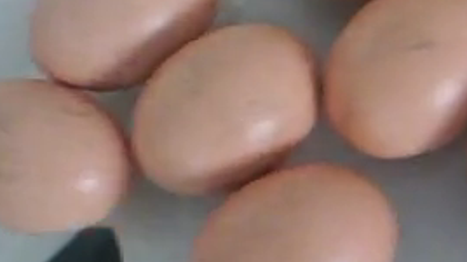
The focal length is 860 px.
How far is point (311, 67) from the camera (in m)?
0.24
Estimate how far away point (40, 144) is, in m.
0.23
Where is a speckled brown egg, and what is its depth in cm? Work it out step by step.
Pixel: (30, 156)
Endpoints: (31, 81), (31, 231)
Span in the image = 231 - 81 = 150 px
Physical span ≈ 4.1 cm
Depth = focal length × physical span / span in the image = 860 × 4.1 / 150 = 23.5 cm
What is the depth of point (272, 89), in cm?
22.7
